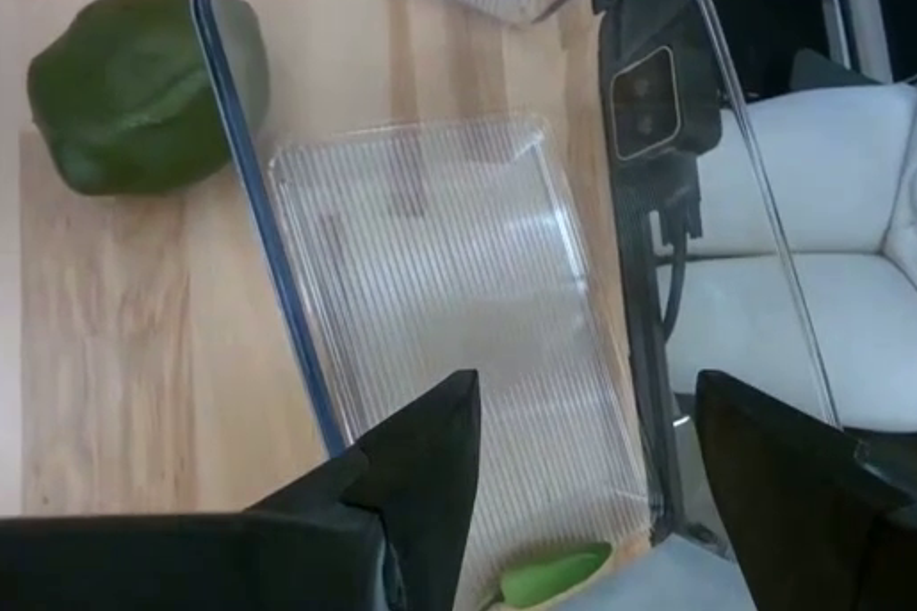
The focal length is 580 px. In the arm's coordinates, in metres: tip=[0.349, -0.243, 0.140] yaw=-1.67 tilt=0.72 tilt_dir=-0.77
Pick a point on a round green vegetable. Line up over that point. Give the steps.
Round green vegetable: at (121, 95)
Where the gripper would land: (396, 408)
Offset right in the image ≈ -0.096 m
Offset up in the image ≈ 0.088 m
Image right, in the arm's axes = (cos(yaw), sin(yaw)) = (cos(-1.67), sin(-1.67)) = (-0.099, -0.995)
Image up, in the arm's axes = (-sin(yaw), cos(yaw)) = (0.995, -0.099)
Move = offset right · image right + offset up · image up = -0.096 · (-0.099, -0.995) + 0.088 · (0.995, -0.099) = (0.097, 0.087) m
Goal = tip + move = (0.349, -0.243) + (0.097, 0.087) = (0.446, -0.156) m
Length of the move = √(0.097² + 0.087²) = 0.130 m
Lined up before moving (within 0.02 m)? 0.130 ≥ 0.02, so no
